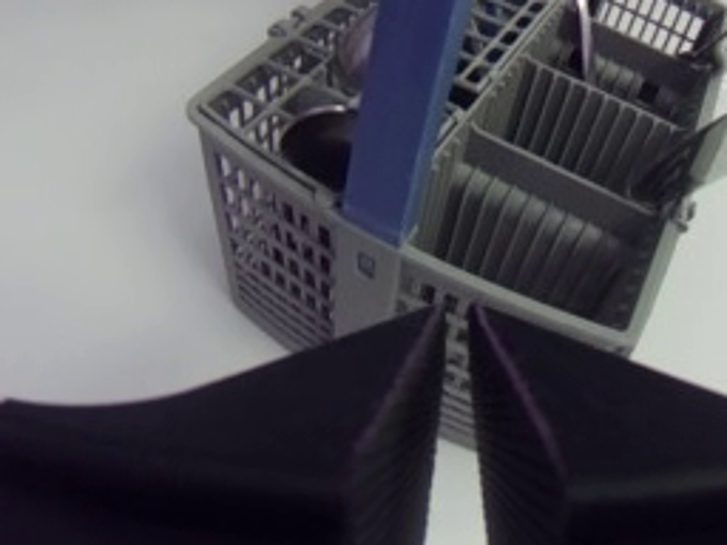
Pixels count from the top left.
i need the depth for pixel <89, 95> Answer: ~0.364 meters.
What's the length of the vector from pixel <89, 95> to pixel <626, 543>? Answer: ~0.394 meters.
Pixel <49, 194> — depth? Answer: ~0.319 meters.
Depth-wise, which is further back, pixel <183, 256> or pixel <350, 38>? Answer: Pixel <183, 256>.
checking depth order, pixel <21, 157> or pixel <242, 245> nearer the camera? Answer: Pixel <242, 245>.
